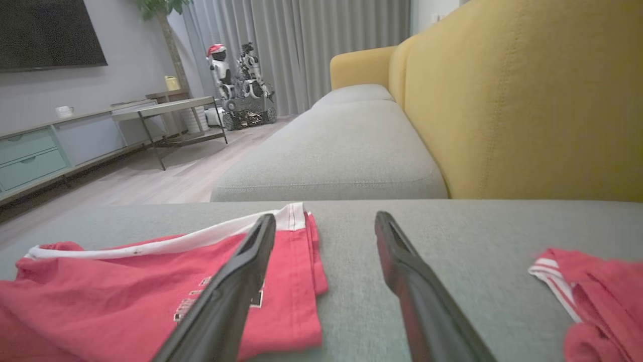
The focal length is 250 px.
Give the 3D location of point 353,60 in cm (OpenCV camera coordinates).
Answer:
(32.0, -142.5, 249.0)

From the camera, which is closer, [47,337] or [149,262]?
[47,337]

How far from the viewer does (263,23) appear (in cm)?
320.6

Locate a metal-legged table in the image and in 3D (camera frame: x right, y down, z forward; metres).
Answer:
(166, 107), at (-1.198, -0.720, 1.880)

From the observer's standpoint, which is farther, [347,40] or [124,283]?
[347,40]

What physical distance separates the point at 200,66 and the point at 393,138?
3907 mm

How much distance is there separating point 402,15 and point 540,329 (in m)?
3.715

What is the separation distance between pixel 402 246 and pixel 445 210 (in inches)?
10.07

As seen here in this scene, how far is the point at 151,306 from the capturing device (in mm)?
175

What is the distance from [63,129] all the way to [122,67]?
3.829ft

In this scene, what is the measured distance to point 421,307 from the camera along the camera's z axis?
0.216ft

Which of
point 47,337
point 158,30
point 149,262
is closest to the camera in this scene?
point 47,337

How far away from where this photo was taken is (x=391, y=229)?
0.097 m

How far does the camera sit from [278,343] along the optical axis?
6.18 inches

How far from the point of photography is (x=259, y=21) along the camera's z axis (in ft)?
10.507

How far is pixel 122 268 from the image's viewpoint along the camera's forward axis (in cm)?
20.8

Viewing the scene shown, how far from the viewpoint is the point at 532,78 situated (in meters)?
0.334

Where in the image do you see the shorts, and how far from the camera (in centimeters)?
(126, 296), 18.6 centimeters

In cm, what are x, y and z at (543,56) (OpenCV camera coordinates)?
(29.9, -19.5, 31.8)
